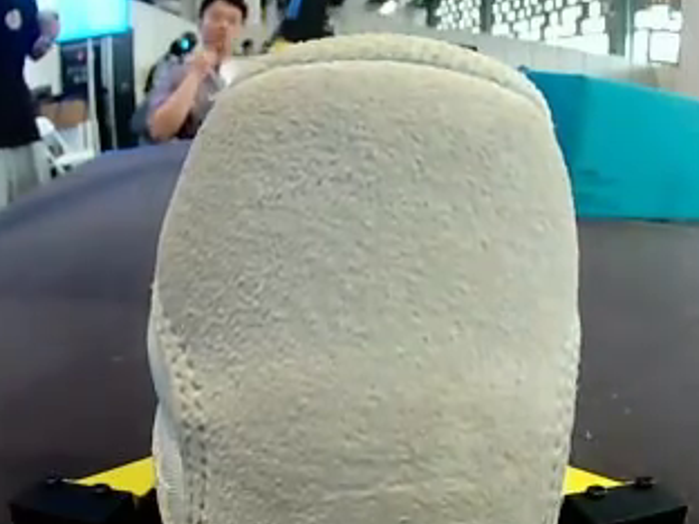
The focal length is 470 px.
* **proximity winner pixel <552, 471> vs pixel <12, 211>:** pixel <552, 471>
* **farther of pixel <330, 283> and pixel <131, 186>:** pixel <131, 186>
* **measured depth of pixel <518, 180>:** 2.4 in
